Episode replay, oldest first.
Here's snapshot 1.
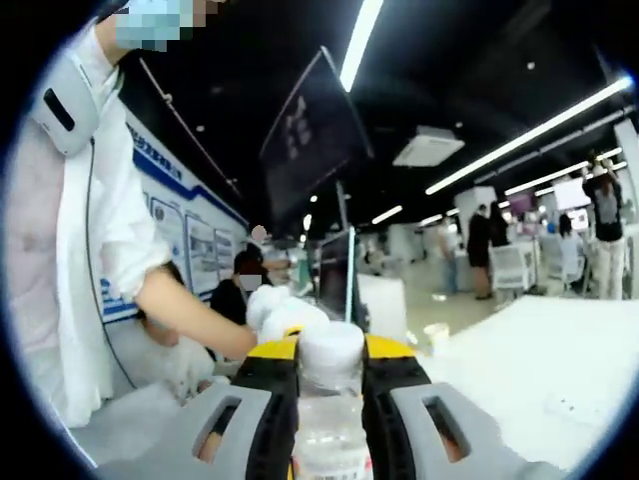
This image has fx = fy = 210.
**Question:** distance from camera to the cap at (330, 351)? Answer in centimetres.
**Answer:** 9.2

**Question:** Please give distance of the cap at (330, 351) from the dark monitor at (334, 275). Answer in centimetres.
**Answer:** 51.0

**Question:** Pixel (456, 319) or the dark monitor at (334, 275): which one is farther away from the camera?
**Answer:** pixel (456, 319)

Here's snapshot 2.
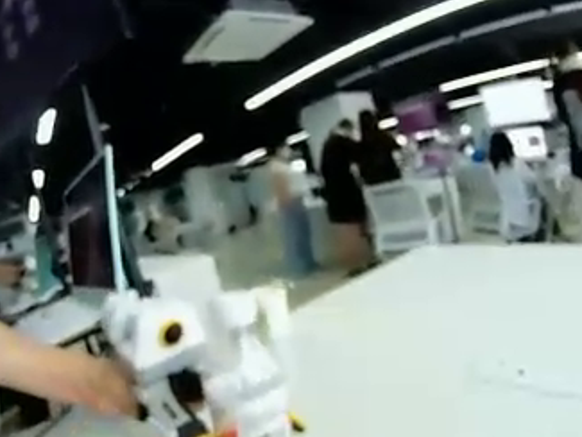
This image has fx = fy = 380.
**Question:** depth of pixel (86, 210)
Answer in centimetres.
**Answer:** 61.8

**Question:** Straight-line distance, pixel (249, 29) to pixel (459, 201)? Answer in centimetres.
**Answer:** 237.5

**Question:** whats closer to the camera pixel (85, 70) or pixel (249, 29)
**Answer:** pixel (85, 70)

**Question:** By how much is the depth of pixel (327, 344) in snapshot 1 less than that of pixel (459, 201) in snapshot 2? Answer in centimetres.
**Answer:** 320.5

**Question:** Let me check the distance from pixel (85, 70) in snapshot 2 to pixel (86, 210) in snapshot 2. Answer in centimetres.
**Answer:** 26.4

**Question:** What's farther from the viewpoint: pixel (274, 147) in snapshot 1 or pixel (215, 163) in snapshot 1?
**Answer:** pixel (215, 163) in snapshot 1

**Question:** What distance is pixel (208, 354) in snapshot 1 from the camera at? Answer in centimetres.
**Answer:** 70.5

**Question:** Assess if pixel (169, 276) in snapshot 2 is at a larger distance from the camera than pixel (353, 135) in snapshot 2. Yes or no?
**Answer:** no

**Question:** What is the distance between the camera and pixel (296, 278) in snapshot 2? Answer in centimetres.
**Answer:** 401.5

